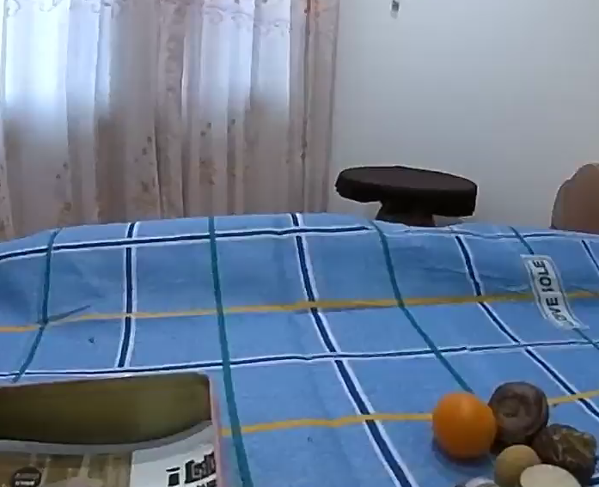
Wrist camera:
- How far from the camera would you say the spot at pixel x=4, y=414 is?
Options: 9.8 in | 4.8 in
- 9.8 in
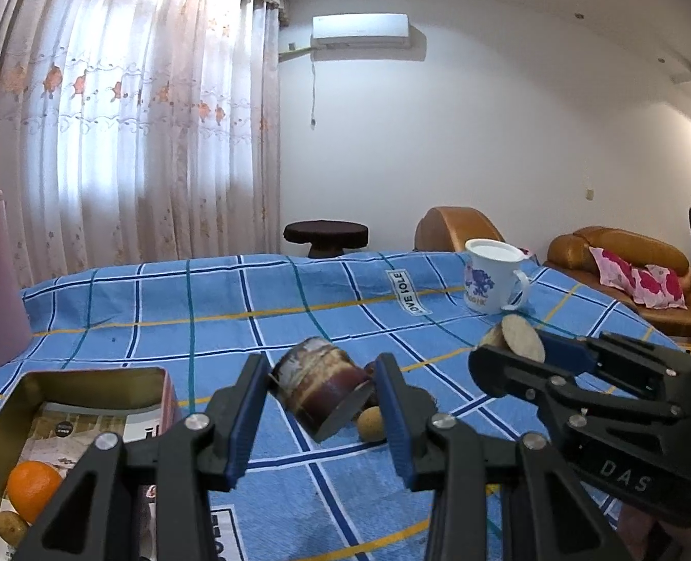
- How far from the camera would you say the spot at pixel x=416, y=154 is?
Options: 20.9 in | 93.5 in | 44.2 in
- 93.5 in
